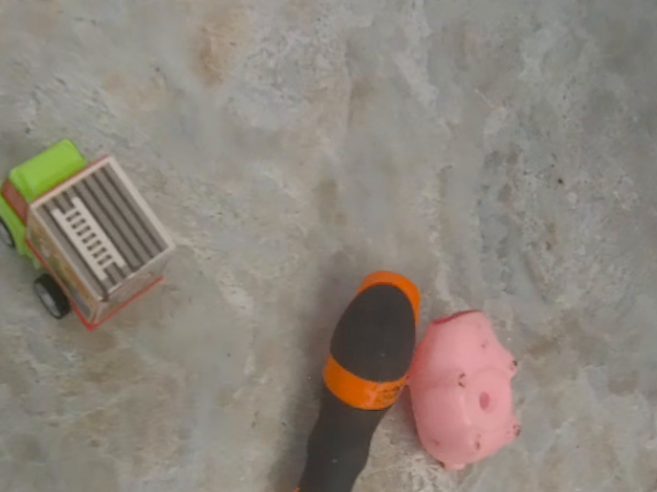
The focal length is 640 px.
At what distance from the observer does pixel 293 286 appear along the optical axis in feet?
0.727

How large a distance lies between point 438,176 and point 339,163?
4.3cm

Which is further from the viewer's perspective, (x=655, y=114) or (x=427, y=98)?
(x=655, y=114)

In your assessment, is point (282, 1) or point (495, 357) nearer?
point (495, 357)

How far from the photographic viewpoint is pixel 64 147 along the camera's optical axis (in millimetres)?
172

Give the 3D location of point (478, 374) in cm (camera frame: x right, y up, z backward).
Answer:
(4.5, -3.9, -20.6)

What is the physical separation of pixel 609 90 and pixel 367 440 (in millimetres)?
208

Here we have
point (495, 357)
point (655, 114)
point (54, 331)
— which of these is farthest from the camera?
point (655, 114)

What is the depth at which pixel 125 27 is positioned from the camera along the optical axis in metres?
0.225

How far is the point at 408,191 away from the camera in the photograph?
25.7cm

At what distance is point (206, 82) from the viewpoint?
0.232 m

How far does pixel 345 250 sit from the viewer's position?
9.28 inches

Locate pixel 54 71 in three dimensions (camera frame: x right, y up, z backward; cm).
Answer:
(-9.0, 5.2, -20.8)

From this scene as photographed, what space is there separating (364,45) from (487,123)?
0.194 ft

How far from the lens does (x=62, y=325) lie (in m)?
0.181

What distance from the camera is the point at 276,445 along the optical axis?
199 millimetres

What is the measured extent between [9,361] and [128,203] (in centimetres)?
5.7

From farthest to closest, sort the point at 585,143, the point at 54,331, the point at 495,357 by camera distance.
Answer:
the point at 585,143
the point at 495,357
the point at 54,331

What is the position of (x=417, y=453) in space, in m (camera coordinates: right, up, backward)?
(0.029, -0.068, -0.221)

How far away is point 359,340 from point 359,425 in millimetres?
24

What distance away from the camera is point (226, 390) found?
0.198m

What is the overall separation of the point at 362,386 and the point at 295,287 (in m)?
0.044
